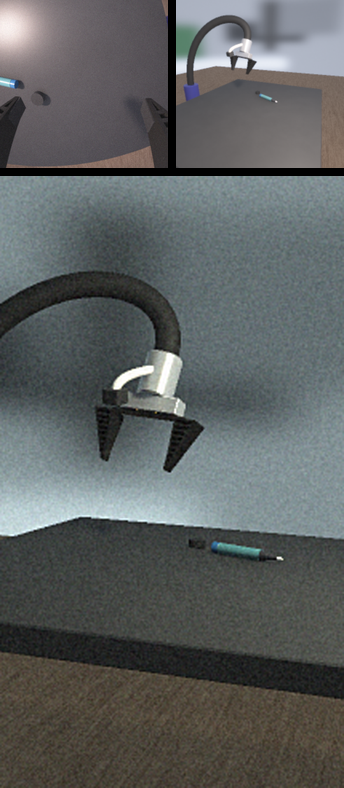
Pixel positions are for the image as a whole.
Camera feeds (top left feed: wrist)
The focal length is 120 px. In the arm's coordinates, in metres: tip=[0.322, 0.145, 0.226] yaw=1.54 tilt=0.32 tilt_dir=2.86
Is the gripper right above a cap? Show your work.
Cap: at (37, 98)
Where the gripper would land: (82, 71)
Gap right in the picture ≈ -0.090 m
Gap up in the picture ≈ -0.047 m
Picture right, in the arm's axes = (cos(yaw), sin(yaw)) = (cos(1.54), sin(1.54)) = (0.031, 1.000)
Picture up, in the arm's axes = (-sin(yaw), cos(yaw)) = (-1.000, 0.031)
Move = gap right × picture right + gap up × picture up = -0.090 × (0.031, 1.000) + (-0.047) × (-1.000, 0.031) = (0.044, -0.091) m
Target = tip + move = (0.322, 0.145) + (0.044, -0.091) = (0.366, 0.054) m
Distance to move = √(0.044² + (-0.091)²) = 0.101 m
Lined up (within 0.02 m)? 0.101 ≥ 0.02, so no
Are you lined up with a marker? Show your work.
Marker: at (0, 81)
Where the gripper would land: (82, 71)
Gap right in the picture ≈ -0.171 m
Gap up in the picture ≈ -0.011 m
Picture right, in the arm's axes = (cos(yaw), sin(yaw)) = (cos(1.54), sin(1.54)) = (0.031, 1.000)
Picture up, in the arm's axes = (-sin(yaw), cos(yaw)) = (-1.000, 0.031)
Move = gap right × picture right + gap up × picture up = -0.171 × (0.031, 1.000) + (-0.011) × (-1.000, 0.031) = (0.006, -0.171) m
Target = tip + move = (0.322, 0.145) + (0.006, -0.171) = (0.328, -0.026) m
Distance to move = √(0.006² + (-0.171)²) = 0.171 m
Lined up (within 0.02 m)? 0.171 ≥ 0.02, so no
